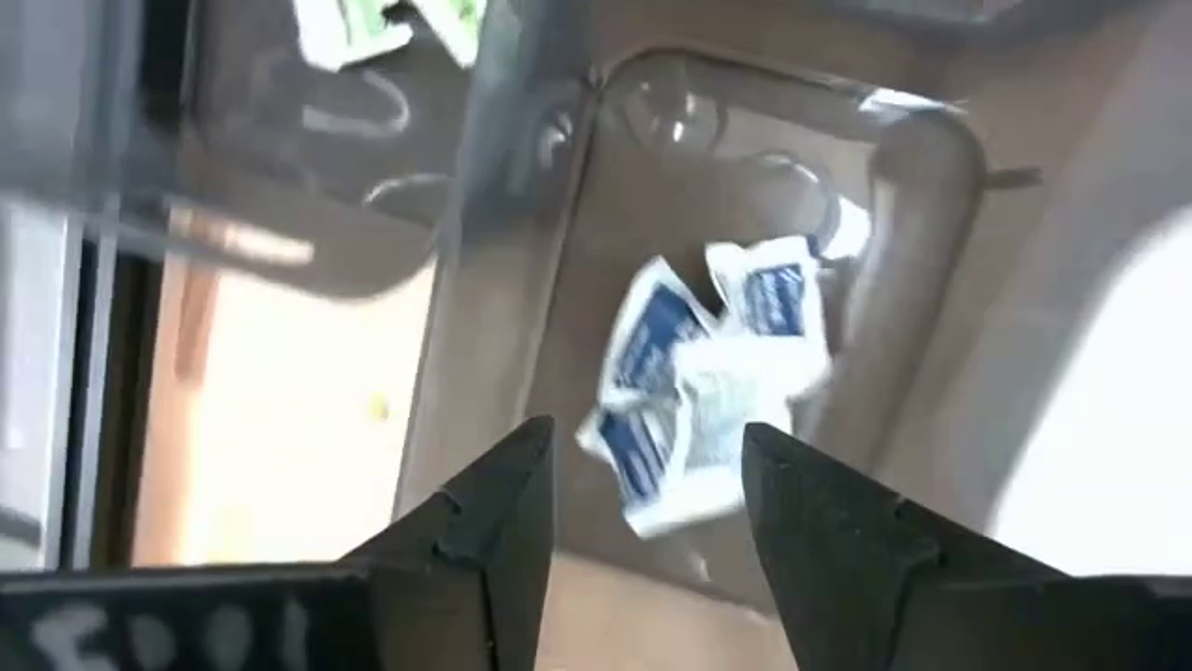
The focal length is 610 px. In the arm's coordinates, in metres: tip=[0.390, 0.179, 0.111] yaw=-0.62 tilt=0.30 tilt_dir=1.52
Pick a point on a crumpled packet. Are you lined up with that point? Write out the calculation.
Crumpled packet: pixel (697, 381)
Spot straight below the gripper: (677, 376)
Gap right in the image ≈ 0.006 m
Gap up in the image ≈ -0.002 m
Image right, in the arm's axes = (cos(yaw), sin(yaw)) = (cos(-0.62), sin(-0.62)) = (0.814, -0.581)
Image up, in the arm's axes = (-sin(yaw), cos(yaw)) = (0.581, 0.814)
Move = gap right · image right + gap up · image up = 0.006 · (0.814, -0.581) + (-0.002) · (0.581, 0.814) = (0.004, -0.005) m
New position = tip + move = (0.390, 0.179) + (0.004, -0.005) = (0.394, 0.174) m
Distance to move = √(0.004² + (-0.005)²) = 0.006 m
Lined up (within 0.02 m)? 0.006 < 0.02, so yes
